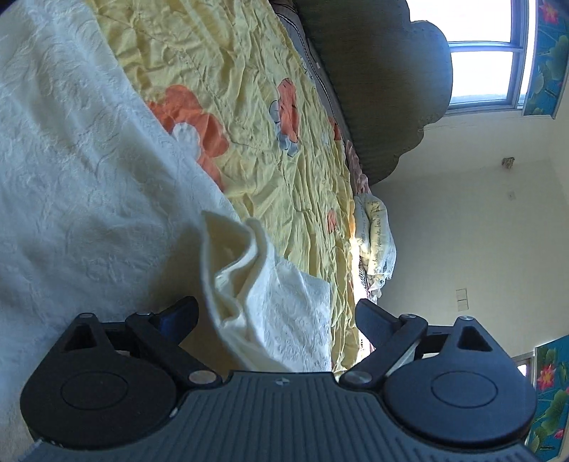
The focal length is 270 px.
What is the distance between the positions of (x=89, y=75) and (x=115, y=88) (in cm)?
1.5

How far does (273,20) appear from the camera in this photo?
0.43m

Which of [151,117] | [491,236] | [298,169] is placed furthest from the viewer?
[491,236]

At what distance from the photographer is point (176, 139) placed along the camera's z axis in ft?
0.53

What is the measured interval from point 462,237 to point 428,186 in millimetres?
545

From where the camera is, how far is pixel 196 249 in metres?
0.14

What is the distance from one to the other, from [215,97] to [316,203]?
11.56 inches

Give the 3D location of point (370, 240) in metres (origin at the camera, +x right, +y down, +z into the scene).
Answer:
(0.356, 0.009, 1.023)

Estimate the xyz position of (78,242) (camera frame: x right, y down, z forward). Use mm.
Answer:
(-81, 2, 83)

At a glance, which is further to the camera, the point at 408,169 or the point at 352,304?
the point at 408,169

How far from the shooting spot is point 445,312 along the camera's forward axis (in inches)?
63.36

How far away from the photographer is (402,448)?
0.115 ft

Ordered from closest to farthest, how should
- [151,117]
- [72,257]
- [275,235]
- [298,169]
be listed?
[72,257] < [151,117] < [275,235] < [298,169]

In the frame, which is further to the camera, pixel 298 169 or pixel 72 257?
pixel 298 169

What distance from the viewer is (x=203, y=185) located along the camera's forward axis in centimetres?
15.3

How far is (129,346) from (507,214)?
248.8 cm

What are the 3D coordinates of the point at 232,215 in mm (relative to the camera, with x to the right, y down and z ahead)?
(-34, -16, 184)

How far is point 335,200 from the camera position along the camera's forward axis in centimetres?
60.5

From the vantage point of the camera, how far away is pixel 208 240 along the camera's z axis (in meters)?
0.14

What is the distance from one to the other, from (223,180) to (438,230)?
207.5 cm

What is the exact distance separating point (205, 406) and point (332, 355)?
16.57 inches

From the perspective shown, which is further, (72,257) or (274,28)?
(274,28)

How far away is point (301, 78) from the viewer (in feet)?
1.77
